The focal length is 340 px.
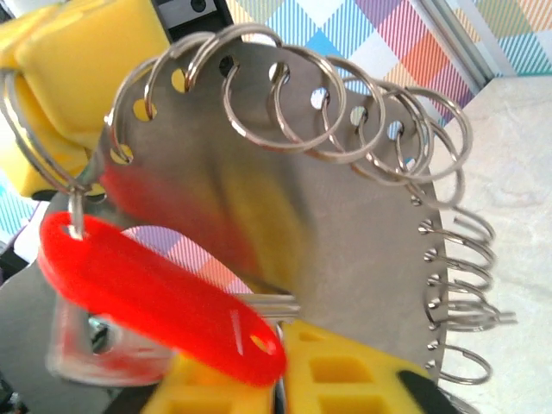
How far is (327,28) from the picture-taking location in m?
0.706

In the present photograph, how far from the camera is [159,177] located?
0.277 feet

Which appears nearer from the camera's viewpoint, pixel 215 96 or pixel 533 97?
pixel 215 96

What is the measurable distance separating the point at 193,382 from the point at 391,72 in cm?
82.1

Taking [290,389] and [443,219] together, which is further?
[443,219]

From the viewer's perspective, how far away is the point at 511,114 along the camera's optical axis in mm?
616

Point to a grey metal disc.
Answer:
[345, 224]

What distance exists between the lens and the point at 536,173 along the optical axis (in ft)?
1.611

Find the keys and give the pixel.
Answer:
(274, 304)

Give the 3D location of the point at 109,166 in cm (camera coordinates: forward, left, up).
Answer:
(7.7, 3.7, 0.9)

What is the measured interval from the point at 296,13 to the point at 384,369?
2.488ft

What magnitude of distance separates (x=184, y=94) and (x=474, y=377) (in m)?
0.445

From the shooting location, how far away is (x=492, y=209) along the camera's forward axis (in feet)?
1.672

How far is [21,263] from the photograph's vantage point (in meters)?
0.373

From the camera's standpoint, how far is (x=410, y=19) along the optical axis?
72.5 cm

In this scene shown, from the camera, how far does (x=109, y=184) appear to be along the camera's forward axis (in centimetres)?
8.0

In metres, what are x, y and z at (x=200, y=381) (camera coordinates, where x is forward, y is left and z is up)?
(0.063, 0.013, -0.032)

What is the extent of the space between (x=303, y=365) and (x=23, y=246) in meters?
0.409

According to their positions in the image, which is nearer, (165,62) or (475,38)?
(165,62)
